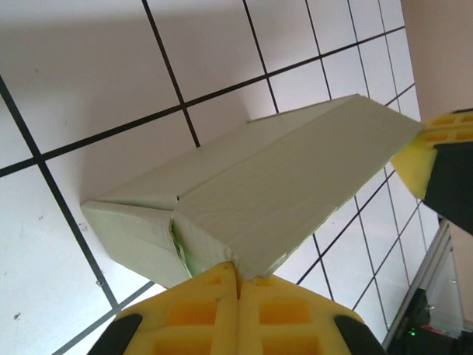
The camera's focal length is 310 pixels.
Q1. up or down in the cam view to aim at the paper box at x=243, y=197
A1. up

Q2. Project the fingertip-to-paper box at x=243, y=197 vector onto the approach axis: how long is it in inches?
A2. 1.0 inches

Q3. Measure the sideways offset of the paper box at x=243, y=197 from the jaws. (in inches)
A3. right by 0.1 inches

